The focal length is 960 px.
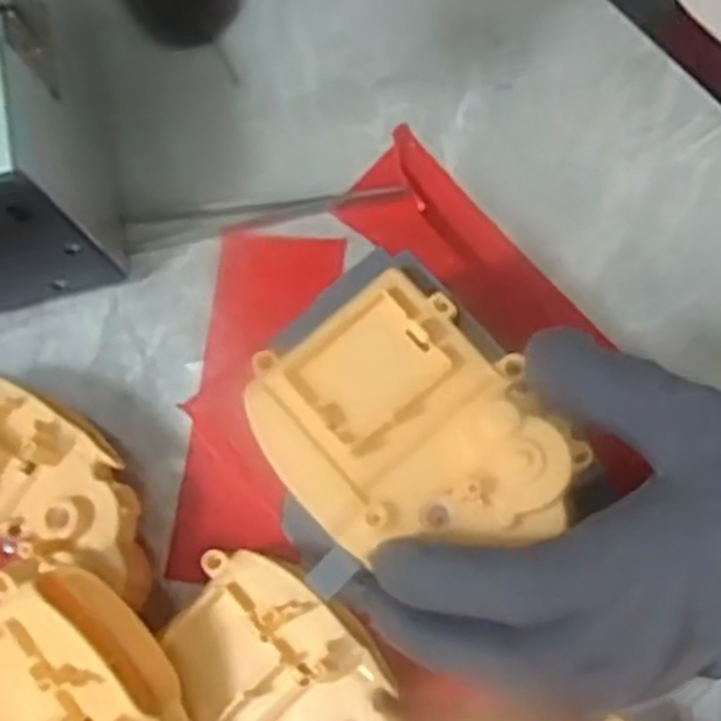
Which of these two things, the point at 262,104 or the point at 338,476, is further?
the point at 262,104

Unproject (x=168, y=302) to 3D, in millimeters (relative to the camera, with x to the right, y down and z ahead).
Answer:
(-70, -20, 375)

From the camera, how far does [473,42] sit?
1.269 feet

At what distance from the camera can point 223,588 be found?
0.999ft

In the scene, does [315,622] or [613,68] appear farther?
[613,68]

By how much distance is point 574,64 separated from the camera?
0.376 metres

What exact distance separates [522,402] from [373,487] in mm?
50

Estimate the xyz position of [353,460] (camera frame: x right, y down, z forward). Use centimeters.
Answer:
(-0.2, 2.9, 27.8)

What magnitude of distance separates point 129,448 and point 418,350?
0.440 ft

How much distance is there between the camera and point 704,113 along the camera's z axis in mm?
360

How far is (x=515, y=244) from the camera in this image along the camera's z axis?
0.354 m

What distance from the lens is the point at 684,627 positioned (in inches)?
9.80

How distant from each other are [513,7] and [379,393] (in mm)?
187

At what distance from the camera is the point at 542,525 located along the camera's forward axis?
0.852 feet

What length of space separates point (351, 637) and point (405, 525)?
4.4 cm

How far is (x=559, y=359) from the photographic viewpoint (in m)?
0.269

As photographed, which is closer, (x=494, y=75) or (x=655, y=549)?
(x=655, y=549)

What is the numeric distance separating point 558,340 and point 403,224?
107 mm

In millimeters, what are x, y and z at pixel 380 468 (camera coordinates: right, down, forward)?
(6, 32, 277)

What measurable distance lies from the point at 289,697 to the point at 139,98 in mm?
236

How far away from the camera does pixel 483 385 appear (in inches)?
11.00

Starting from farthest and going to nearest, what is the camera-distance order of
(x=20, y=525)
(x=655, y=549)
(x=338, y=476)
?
(x=20, y=525) → (x=338, y=476) → (x=655, y=549)

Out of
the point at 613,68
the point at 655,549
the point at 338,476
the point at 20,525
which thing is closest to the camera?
the point at 655,549
